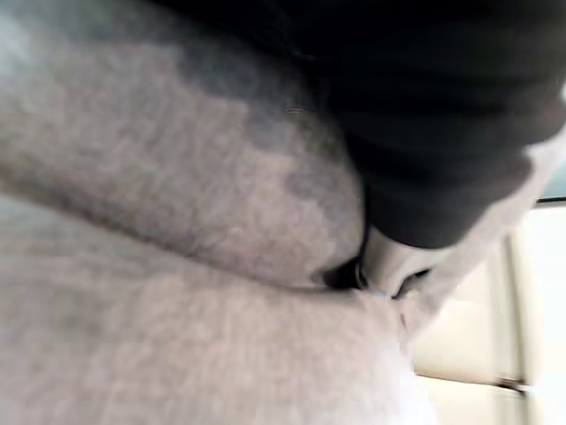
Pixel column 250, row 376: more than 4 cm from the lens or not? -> Yes.
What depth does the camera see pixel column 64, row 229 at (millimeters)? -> About 67 mm.
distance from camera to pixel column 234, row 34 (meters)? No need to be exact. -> About 0.07 m.
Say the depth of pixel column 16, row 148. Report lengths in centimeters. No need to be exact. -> About 6 cm.
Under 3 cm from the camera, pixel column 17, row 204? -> No.
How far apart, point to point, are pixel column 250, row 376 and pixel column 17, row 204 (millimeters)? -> About 68 mm.
